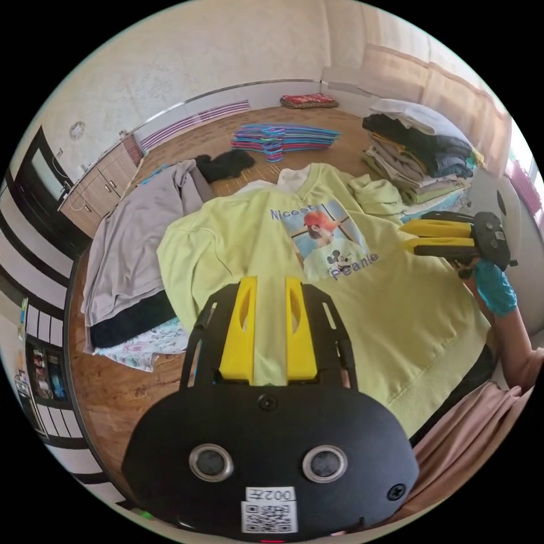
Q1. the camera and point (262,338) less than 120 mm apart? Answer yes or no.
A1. No

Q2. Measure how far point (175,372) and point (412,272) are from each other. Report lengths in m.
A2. Around 1.256 m, point to point.

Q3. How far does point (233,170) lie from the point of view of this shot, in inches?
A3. 21.0 in from the camera.

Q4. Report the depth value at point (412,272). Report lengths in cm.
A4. Close to 23.8 cm.

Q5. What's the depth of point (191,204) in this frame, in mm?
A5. That's 429 mm.

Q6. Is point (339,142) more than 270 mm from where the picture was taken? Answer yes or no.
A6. Yes

